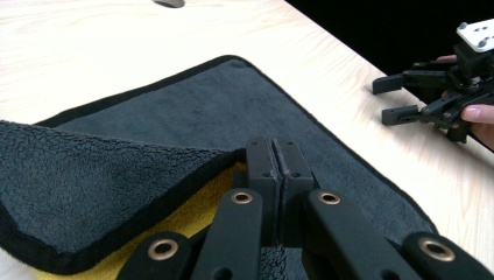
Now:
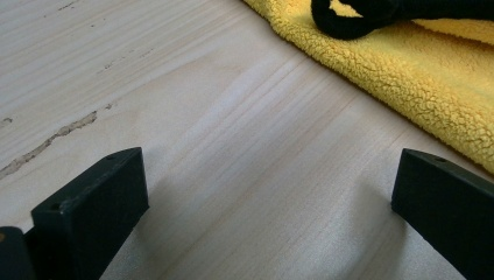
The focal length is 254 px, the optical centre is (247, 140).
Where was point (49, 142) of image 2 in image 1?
out of view
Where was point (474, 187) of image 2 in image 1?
on the gripper
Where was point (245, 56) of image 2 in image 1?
out of view
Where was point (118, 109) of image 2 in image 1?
out of view
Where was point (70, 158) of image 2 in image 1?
out of view
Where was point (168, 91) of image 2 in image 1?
out of view
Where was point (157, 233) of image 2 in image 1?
out of view
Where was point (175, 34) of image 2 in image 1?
out of view
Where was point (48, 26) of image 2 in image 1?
out of view
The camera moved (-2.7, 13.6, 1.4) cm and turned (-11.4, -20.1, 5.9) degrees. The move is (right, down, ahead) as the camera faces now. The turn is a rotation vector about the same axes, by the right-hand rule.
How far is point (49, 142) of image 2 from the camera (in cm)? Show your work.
In image 1: out of view, so can't triangulate
Depth by eye ≈ 10.8 cm
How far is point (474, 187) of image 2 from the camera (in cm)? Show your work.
In image 1: it moves with the camera, so can't triangulate
Depth by eye ≈ 6.0 cm
